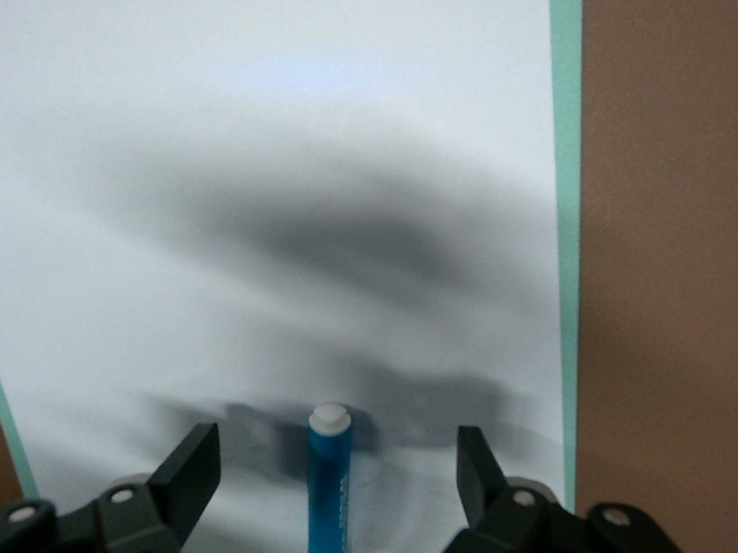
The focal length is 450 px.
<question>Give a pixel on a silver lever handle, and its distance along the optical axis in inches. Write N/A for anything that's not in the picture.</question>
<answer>N/A</answer>
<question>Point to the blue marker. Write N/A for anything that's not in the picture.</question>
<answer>(329,485)</answer>
